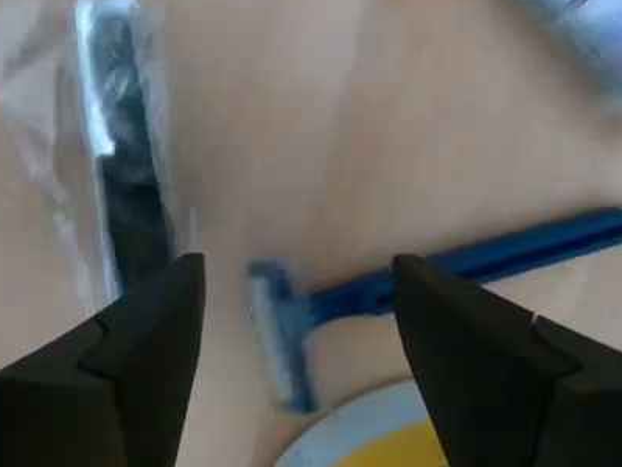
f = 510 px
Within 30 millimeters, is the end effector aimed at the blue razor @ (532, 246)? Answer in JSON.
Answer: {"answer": false}
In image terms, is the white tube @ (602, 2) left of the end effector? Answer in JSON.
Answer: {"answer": false}
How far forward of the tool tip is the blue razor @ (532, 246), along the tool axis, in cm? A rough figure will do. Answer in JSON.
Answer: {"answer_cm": 3}
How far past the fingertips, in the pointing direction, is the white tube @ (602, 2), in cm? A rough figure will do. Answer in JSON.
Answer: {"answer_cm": 2}
